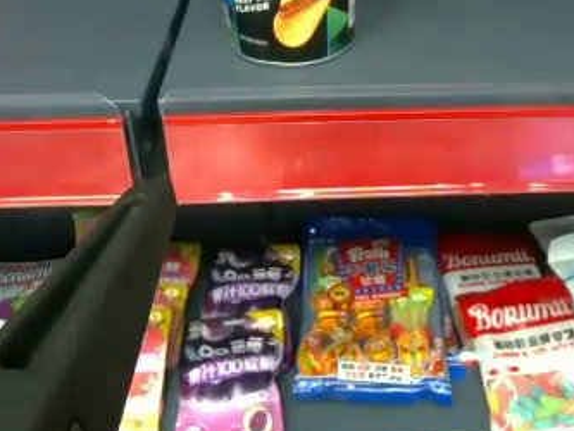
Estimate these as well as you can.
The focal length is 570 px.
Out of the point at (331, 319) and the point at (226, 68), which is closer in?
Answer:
the point at (226, 68)
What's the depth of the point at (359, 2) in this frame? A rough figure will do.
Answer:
around 32 cm
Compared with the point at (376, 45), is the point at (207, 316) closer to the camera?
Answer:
no
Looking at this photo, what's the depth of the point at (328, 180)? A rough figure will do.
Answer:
around 26 cm
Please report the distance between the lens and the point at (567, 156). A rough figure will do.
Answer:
around 24 cm
